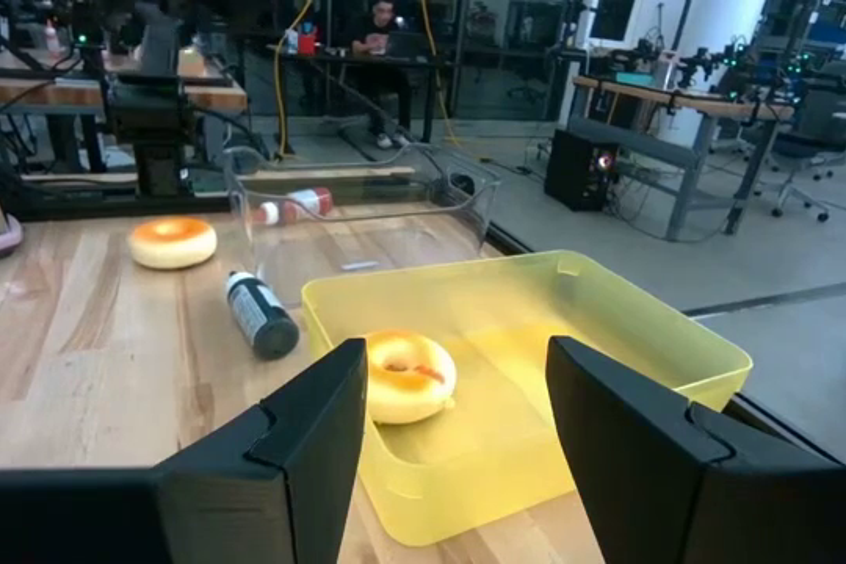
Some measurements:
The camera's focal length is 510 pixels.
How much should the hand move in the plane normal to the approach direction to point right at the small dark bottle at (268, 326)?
12.2cm left, 10.8cm down

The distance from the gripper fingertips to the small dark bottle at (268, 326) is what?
around 29.1cm

